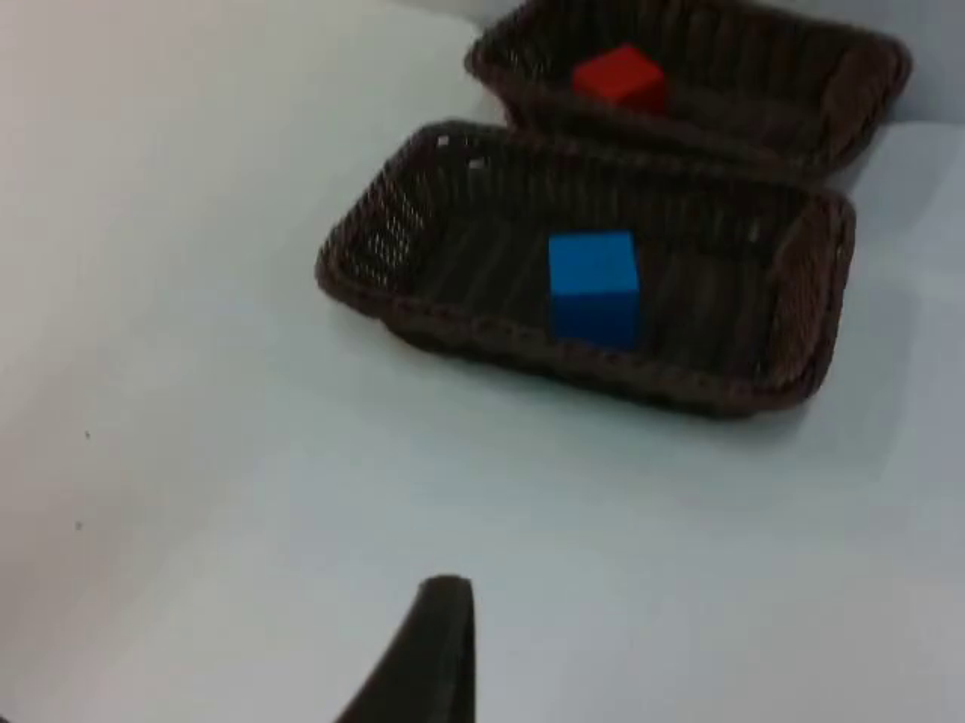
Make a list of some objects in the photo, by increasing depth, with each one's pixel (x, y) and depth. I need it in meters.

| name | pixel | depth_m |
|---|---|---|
| blue cube | [594, 277] | 0.523 |
| dark brown wicker basket | [745, 273] | 0.595 |
| red cube | [626, 77] | 0.661 |
| dark brown wicker basket | [751, 83] | 0.735 |

